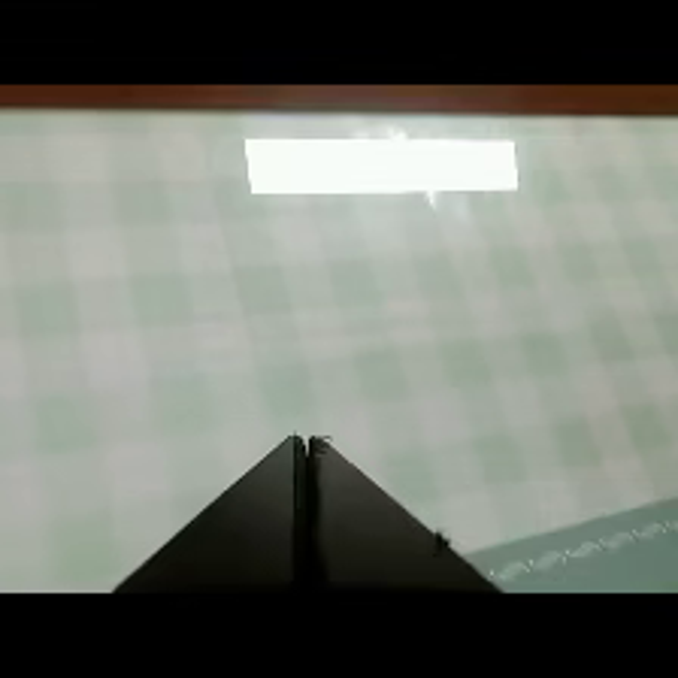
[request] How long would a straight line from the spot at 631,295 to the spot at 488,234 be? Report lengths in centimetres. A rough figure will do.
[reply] 15 cm
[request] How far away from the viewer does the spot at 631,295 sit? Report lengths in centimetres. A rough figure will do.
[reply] 67 cm
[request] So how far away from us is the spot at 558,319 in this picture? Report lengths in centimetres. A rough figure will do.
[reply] 63 cm
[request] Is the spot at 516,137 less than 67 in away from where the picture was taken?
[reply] yes
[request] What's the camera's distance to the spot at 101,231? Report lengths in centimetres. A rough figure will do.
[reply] 52 cm
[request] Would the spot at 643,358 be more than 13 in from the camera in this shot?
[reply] yes
